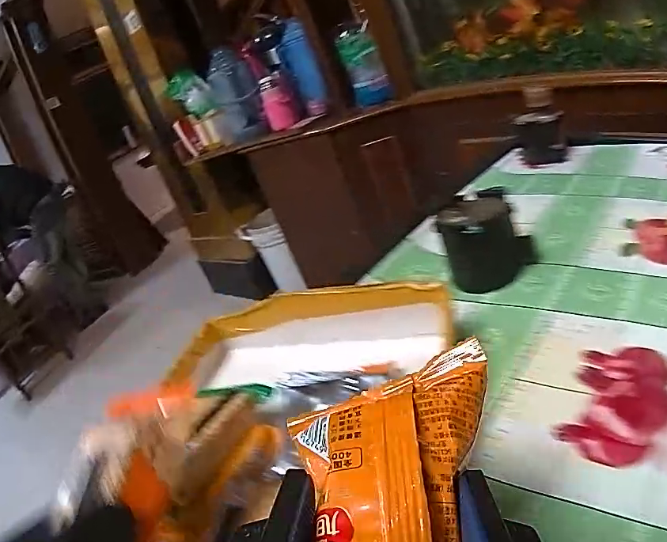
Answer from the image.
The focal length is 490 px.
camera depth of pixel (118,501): 0.13 metres
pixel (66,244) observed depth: 3.06 metres
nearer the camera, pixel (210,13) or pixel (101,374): Pixel (210,13)
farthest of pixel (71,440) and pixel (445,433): Pixel (71,440)
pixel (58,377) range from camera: 2.57 metres
